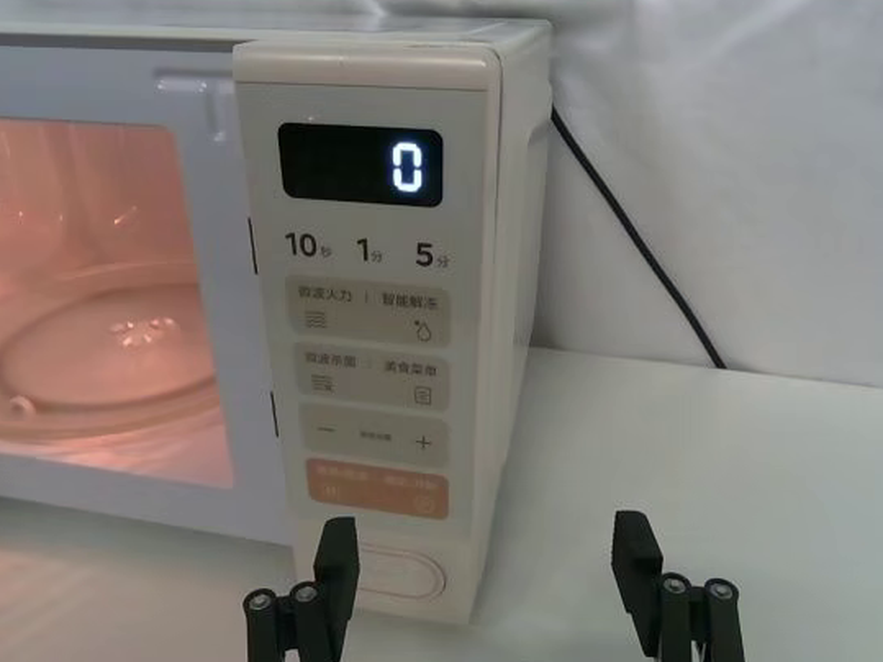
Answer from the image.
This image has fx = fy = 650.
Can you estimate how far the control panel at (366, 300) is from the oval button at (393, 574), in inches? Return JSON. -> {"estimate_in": 5.1}
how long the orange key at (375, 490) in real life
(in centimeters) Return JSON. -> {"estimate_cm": 5.8}
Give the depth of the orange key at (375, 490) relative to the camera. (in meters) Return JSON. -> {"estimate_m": 0.259}
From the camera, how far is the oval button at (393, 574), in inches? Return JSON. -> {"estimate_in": 11.0}
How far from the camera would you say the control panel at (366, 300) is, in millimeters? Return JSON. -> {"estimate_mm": 222}
